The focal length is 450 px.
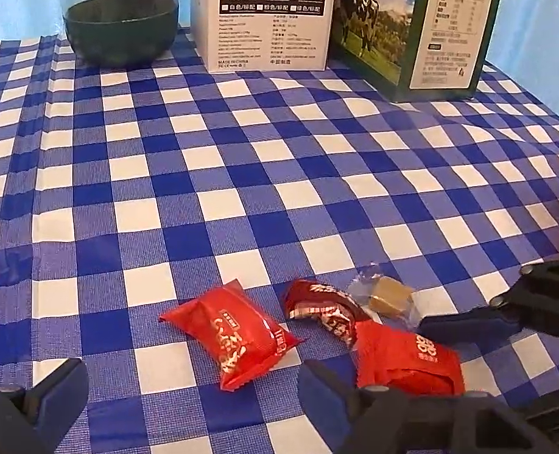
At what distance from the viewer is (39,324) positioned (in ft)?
0.711

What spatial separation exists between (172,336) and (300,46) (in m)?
0.345

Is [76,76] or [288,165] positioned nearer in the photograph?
[288,165]

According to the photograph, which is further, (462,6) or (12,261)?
(462,6)

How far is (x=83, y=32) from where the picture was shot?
1.309 feet

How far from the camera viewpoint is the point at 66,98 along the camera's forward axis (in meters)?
0.385

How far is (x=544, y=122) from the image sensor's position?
48.5cm

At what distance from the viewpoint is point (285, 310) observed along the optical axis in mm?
242

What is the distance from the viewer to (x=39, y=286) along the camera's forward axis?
0.764 ft

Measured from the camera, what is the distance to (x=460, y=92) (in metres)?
0.472

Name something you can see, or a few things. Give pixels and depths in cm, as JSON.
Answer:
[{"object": "blue-and-white checked tablecloth", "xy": [85, 176], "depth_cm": 30.3}]

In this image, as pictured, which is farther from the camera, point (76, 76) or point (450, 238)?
point (76, 76)

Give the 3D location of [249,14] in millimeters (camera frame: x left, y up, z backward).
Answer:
(22, 209, -415)

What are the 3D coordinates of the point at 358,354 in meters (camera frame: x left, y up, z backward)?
(-0.042, -0.064, -0.227)

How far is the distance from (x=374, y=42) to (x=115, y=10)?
0.268 metres

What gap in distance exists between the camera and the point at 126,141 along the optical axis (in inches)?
13.41

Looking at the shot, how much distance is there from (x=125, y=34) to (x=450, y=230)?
0.346 meters

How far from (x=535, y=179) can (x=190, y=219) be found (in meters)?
0.327
